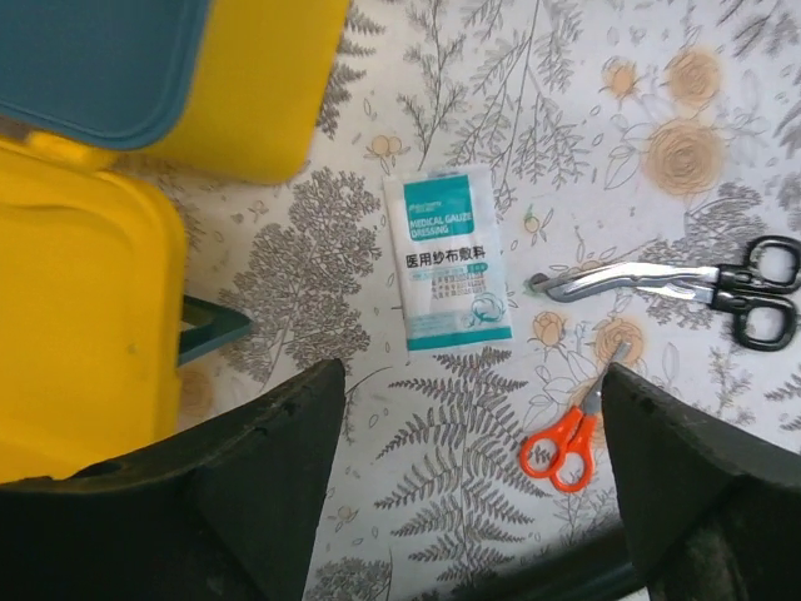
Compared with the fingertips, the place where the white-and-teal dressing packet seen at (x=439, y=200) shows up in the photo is higher.
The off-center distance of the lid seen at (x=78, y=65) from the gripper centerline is 5.7 in left.
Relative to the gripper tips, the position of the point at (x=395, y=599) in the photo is lower.
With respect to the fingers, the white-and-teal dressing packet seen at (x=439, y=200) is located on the left.
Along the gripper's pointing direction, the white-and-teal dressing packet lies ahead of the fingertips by 6.0 in.
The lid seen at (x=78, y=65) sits 7.7 in from the camera.
